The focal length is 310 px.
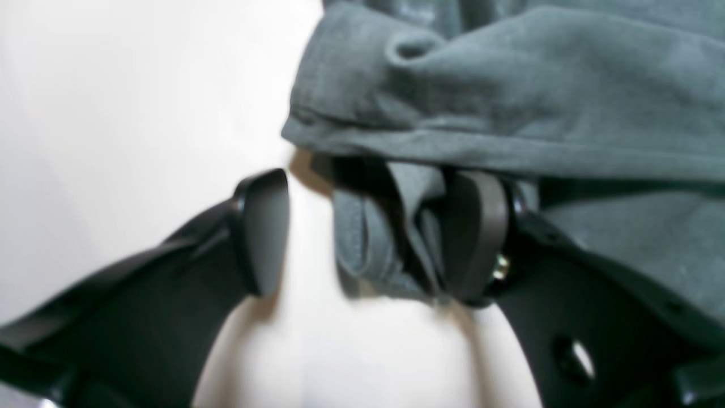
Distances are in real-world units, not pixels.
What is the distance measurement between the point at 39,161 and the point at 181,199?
0.226 feet

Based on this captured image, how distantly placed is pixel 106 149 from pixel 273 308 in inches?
3.76

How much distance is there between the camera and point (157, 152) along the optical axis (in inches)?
4.84

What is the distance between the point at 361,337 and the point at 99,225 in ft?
0.389

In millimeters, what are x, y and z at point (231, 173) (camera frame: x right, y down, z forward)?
(-55, -13, 122)

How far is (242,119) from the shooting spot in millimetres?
120

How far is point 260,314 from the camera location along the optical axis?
129 mm

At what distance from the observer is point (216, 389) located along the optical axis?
0.132m

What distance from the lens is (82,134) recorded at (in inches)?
5.00

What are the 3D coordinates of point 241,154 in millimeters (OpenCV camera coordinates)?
(-50, -21, 121)

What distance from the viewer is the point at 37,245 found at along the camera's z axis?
13.1 cm

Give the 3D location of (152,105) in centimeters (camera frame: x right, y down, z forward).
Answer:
(-8.7, -4.1, 12.3)

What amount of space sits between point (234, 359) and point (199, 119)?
10.0cm

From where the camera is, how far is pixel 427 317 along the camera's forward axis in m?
0.124

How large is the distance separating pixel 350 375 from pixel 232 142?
4.15 inches

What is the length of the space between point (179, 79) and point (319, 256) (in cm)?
9.0

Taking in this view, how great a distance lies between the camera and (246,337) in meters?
0.129

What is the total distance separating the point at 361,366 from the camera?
126 millimetres
